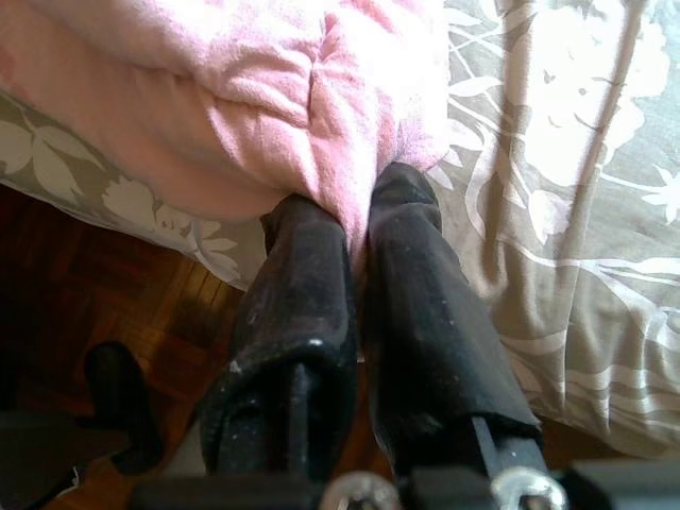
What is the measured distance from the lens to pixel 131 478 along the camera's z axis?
0.672 meters

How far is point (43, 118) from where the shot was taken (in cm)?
24.9

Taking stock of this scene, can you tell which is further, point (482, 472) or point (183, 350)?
point (183, 350)

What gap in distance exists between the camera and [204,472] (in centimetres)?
6.2

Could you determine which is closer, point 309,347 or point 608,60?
point 309,347

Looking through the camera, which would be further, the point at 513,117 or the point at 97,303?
the point at 97,303

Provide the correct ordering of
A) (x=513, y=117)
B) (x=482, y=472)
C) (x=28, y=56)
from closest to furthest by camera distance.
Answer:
(x=482, y=472) → (x=28, y=56) → (x=513, y=117)

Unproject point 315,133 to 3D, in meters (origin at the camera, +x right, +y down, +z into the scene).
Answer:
(-0.004, -0.021, 0.077)

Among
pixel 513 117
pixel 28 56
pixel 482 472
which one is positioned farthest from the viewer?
pixel 513 117

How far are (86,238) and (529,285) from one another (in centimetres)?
66.9

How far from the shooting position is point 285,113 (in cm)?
7.8

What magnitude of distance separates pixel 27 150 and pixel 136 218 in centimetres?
7.4

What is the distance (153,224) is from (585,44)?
293 mm

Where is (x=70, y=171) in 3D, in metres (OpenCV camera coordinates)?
(-0.164, -0.048, 0.264)

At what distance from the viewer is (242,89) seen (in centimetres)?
8.0

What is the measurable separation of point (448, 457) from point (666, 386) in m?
0.282

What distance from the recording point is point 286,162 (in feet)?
0.247

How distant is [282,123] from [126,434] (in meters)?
0.726

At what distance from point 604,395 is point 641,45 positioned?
0.224 meters

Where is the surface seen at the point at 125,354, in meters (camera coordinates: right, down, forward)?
(-0.329, 0.165, 0.670)

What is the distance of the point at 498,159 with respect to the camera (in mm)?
253

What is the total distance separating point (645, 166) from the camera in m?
0.258

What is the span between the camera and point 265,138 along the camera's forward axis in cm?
7.8
